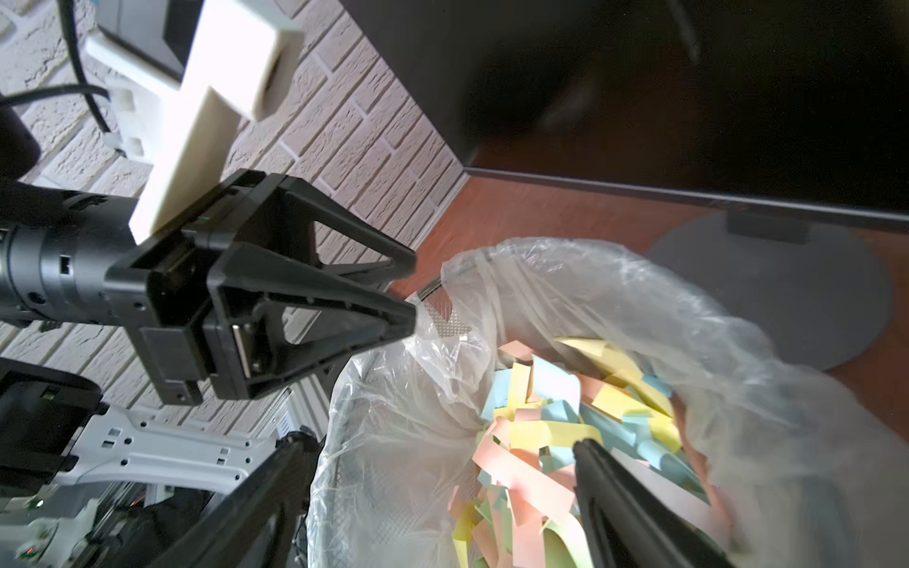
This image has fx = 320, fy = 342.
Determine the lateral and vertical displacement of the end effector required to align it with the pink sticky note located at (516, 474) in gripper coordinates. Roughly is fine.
The gripper should go 5 centimeters right and 12 centimeters down.
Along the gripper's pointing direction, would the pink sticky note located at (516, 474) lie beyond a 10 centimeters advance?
nope
